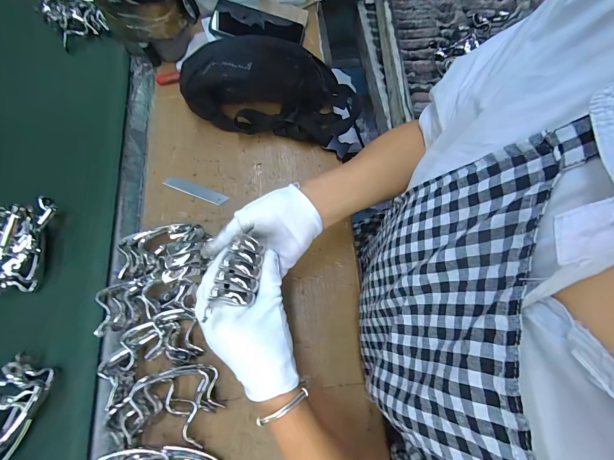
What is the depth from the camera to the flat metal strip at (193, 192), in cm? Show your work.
Edge pixels: (166, 179), (226, 201)
Actual size across the view ≈ 9.9 cm
Apparent size = sqrt((226 - 166)^2 + (201 - 179)^2) = 64 px
Focal length ≈ 290 px
Depth = focal length * actual size / apparent size = 290 * 9.9 / 64 = 44.9 cm
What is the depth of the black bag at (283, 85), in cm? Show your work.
Edge pixels: (181, 67), (360, 111)
Actual size across the view ≈ 29.7 cm
Apparent size = sqrt((360 - 181)^2 + (111 - 67)^2) = 184 px
Depth = focal length * actual size / apparent size = 290 * 29.7 / 184 = 46.8 cm
